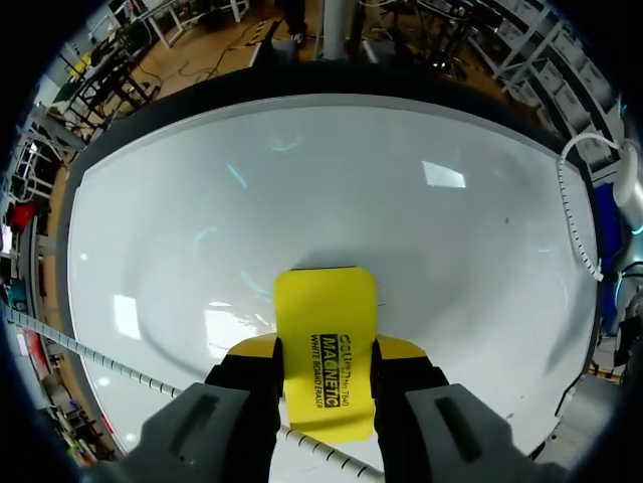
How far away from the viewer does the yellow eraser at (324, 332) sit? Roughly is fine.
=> 9 cm
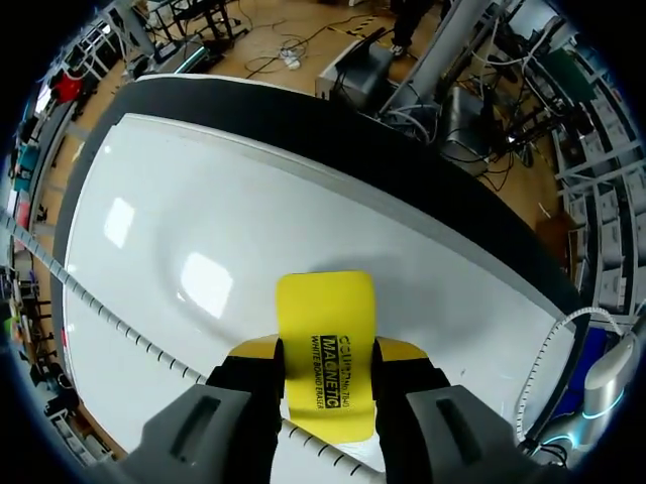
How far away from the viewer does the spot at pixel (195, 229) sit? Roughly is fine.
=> 14 cm
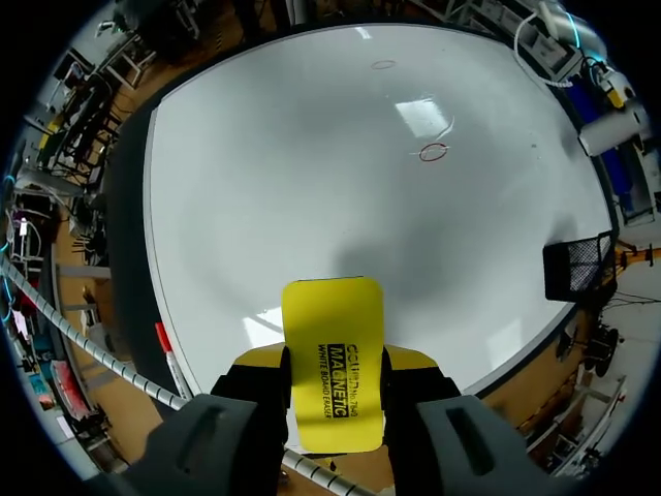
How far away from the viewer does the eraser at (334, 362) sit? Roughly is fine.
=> 9 cm
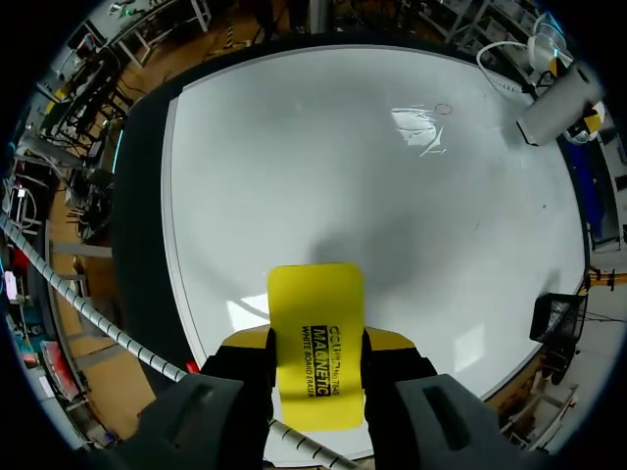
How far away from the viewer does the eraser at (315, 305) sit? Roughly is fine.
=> 10 cm
